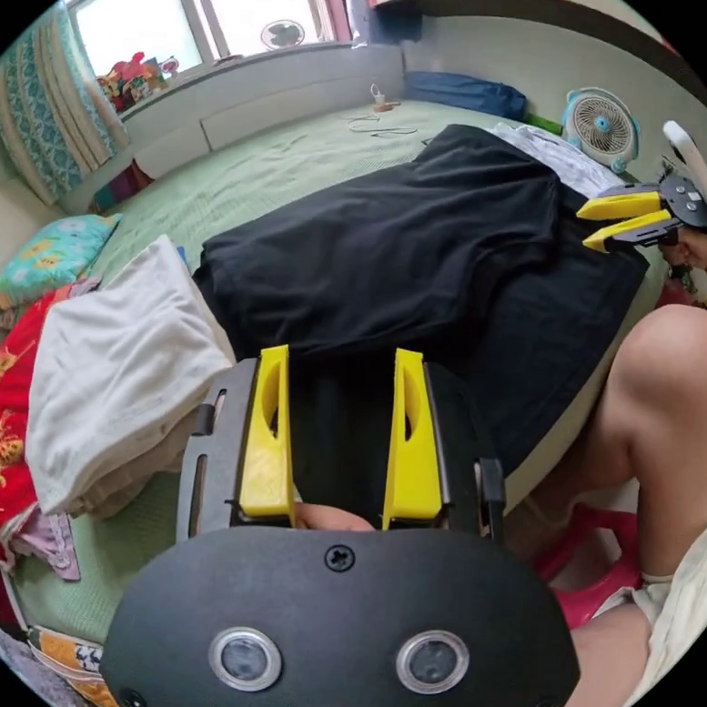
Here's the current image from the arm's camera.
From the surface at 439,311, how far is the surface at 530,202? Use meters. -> Roughly 0.30m in a straight line.
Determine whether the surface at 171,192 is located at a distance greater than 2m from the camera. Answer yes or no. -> No
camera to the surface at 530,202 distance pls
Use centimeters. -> I'd say 33cm.
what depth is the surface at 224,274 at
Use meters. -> 0.26m or so.
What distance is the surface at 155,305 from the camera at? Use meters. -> I'd say 0.23m.
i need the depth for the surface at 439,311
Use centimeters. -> I'd estimate 26cm.
